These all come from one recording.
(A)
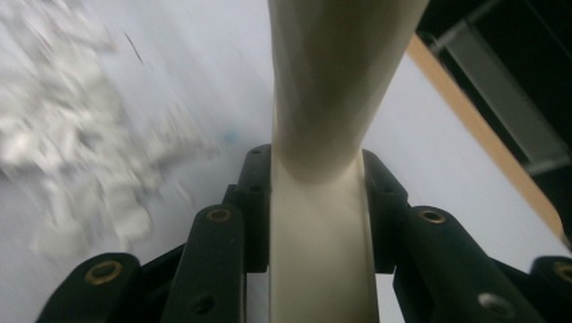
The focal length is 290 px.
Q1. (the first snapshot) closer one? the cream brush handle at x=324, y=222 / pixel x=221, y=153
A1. The cream brush handle at x=324, y=222.

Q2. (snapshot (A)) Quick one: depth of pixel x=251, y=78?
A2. 0.231 m.

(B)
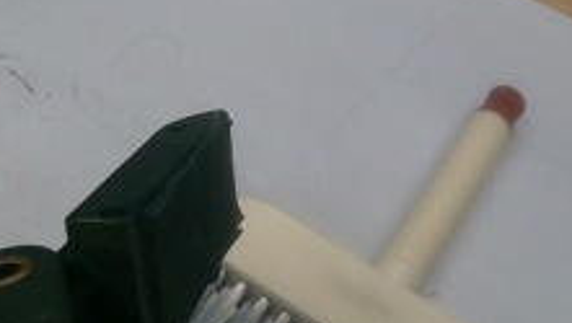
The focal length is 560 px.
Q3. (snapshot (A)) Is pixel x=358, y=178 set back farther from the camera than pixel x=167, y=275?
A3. Yes.

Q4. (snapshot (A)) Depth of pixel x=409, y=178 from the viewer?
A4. 0.270 m.

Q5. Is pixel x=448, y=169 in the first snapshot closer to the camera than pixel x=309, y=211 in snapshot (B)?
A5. No.

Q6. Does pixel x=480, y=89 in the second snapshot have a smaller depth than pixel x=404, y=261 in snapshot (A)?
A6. No.

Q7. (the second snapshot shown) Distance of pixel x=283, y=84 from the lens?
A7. 0.306 m.

